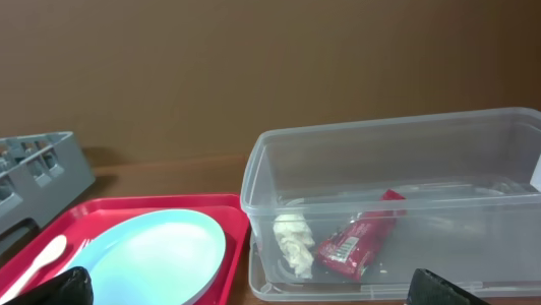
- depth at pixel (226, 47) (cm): 56
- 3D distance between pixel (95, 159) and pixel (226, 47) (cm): 37
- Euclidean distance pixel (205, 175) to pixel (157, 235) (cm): 17
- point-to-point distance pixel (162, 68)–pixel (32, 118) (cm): 31
